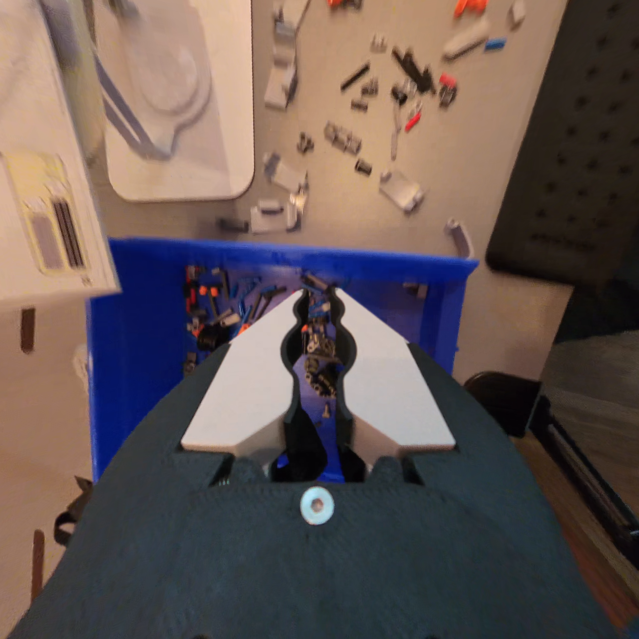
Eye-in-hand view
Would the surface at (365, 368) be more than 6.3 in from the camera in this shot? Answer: No
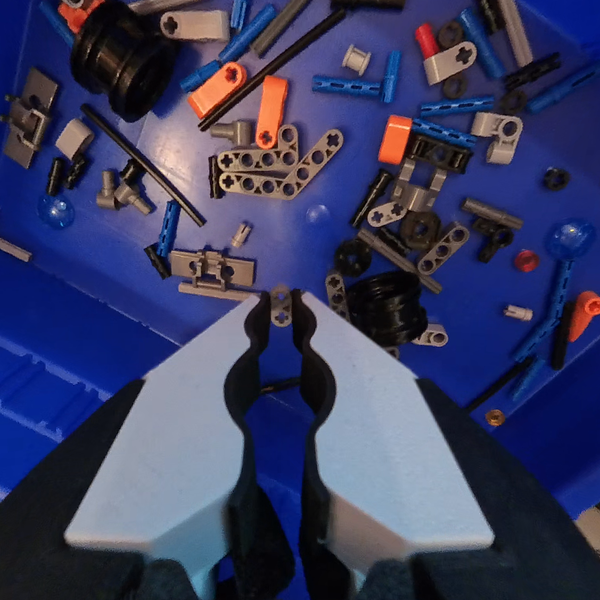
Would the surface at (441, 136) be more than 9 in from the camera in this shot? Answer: No
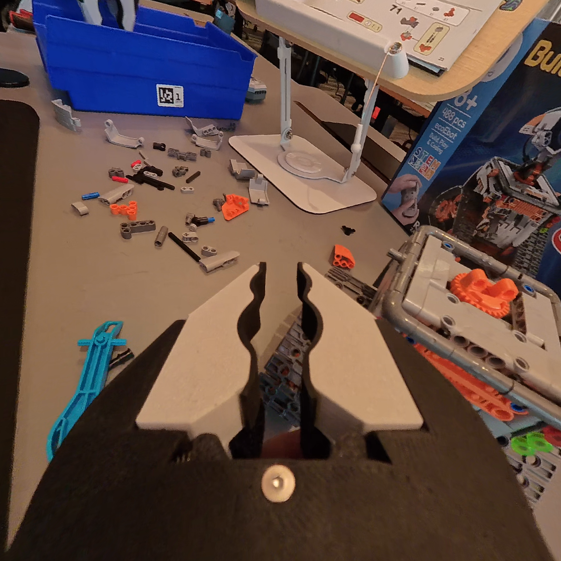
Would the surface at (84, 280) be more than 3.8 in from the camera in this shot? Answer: Yes
